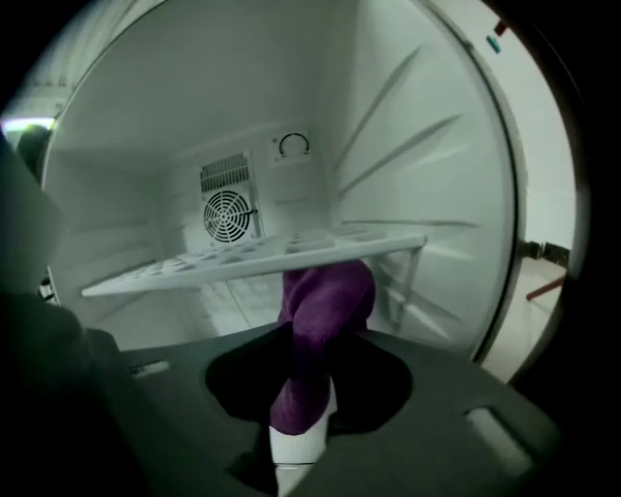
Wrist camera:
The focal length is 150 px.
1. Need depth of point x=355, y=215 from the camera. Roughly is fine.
The camera is 145 millimeters from point x=355, y=215.
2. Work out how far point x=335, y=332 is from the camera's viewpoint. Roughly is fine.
Roughly 80 millimeters from the viewpoint.
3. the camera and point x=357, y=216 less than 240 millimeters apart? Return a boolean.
true
